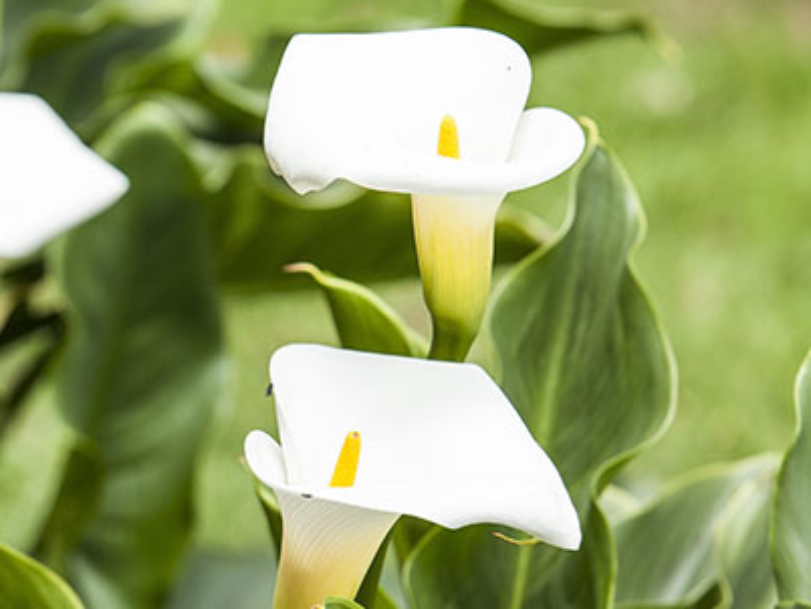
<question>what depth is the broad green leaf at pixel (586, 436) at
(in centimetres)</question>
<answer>Roughly 110.8 centimetres.</answer>
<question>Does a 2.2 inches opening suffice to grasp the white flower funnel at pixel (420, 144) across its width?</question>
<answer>no</answer>
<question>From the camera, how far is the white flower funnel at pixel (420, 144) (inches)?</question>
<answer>The depth is 38.4 inches.</answer>
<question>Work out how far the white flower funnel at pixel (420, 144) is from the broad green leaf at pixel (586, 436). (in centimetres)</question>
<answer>Straight line: 18.2 centimetres.</answer>
